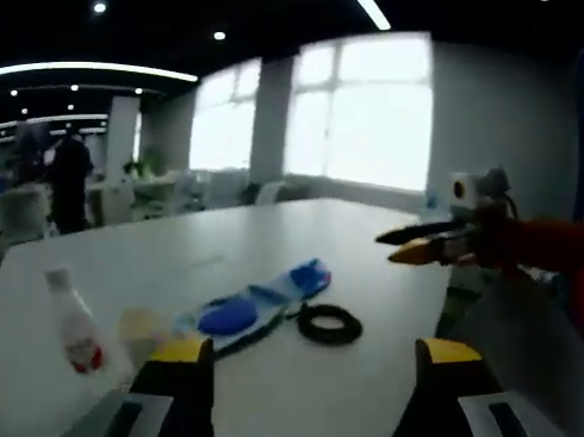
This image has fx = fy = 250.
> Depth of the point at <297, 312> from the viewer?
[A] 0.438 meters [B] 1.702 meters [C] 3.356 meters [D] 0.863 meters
[A]
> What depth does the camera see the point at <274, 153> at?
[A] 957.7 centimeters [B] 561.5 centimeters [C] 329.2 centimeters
[C]
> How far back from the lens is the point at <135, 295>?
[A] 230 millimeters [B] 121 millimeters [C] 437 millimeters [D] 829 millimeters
[C]
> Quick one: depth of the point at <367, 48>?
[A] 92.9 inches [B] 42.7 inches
[A]
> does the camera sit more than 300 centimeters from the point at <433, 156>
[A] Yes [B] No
[B]
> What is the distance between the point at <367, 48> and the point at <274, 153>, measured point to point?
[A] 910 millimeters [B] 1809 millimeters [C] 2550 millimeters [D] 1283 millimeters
[B]
